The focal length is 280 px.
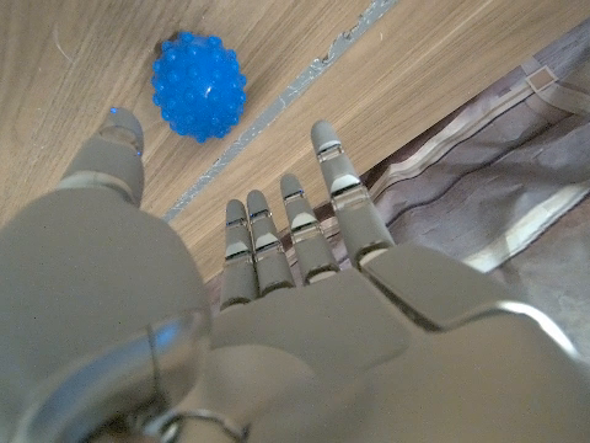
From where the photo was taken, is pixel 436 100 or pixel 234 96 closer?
pixel 234 96

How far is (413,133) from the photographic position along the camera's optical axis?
451 mm

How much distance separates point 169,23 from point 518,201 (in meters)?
0.44

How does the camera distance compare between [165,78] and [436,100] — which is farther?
[436,100]

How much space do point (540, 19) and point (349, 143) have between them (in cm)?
22.7

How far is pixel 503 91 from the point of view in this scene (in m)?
0.43

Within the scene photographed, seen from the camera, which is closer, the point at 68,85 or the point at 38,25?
the point at 38,25

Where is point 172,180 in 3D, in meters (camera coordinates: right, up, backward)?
(-0.136, 0.042, -0.289)

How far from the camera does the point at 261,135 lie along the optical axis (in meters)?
0.30

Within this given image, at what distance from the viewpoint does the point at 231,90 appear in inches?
6.80

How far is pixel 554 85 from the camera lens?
420 mm

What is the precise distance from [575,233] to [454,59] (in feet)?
0.77

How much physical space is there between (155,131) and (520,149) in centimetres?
45.6

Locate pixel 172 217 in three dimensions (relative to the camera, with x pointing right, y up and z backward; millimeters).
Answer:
(-164, 5, -349)

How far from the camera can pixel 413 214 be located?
0.45m

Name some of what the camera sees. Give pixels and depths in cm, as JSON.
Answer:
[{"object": "stress ball", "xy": [199, 85], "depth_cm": 16.0}]

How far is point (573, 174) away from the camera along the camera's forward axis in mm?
375

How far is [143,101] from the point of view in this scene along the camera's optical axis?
20.0cm
